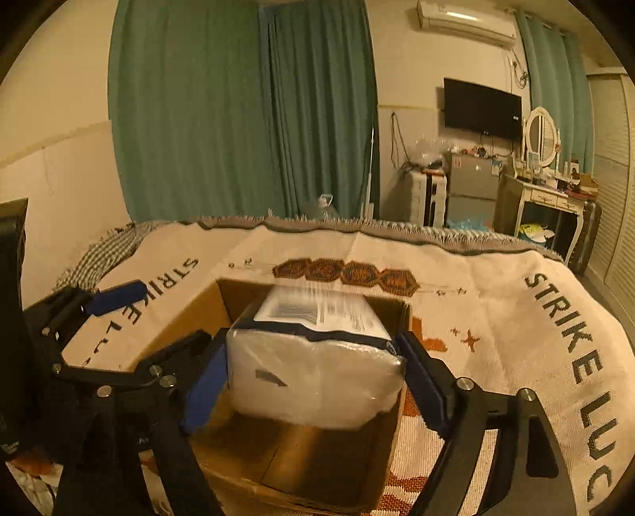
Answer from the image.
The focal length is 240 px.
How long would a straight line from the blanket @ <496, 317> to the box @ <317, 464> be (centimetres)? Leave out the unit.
30.4
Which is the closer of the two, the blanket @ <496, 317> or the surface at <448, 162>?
blanket @ <496, 317>
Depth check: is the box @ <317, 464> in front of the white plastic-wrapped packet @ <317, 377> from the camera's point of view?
No
